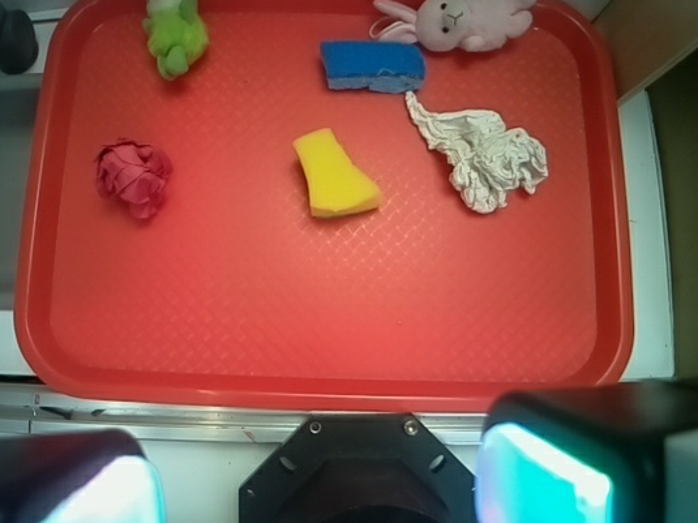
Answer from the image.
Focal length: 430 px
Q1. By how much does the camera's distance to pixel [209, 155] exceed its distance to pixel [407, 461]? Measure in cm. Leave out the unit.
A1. 3.9

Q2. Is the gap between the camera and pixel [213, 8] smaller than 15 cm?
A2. no

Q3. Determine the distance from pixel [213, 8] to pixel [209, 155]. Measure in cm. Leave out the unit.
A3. 11.1

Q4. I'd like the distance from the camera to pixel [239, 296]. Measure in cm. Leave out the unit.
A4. 28.1

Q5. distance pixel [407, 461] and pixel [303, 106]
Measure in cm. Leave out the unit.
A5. 24.2

